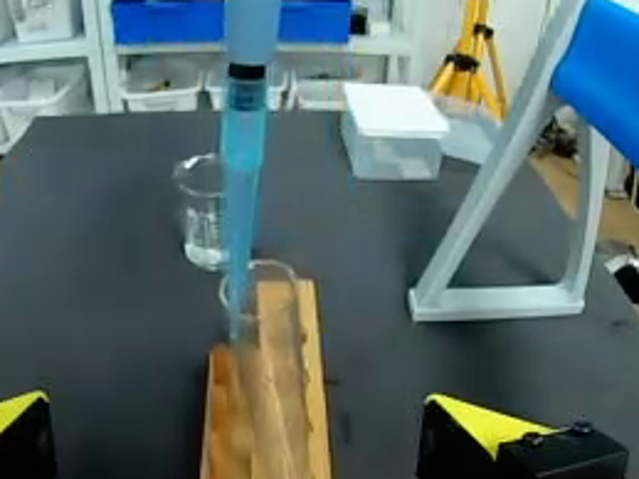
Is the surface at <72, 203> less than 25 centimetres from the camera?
No
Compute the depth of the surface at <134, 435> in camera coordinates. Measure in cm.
31 centimetres
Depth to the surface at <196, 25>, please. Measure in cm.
165 centimetres
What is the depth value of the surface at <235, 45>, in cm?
9 centimetres
